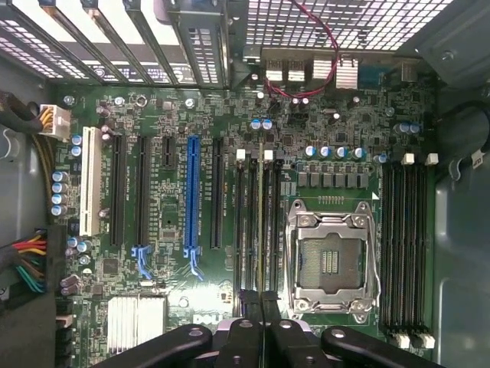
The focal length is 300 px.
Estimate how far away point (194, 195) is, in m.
0.25
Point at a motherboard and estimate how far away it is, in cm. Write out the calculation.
Pixel: (204, 195)
Endpoints: (67, 226), (432, 217)
Apparent size = √((432 − 67)² + (226 − 217)²) = 365 px
Actual size ≈ 30.8 cm
Depth = focal length × actual size ÷ apparent size = 300 × 30.8 ÷ 365 = 25.3 cm
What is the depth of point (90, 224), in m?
0.24
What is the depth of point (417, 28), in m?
0.19
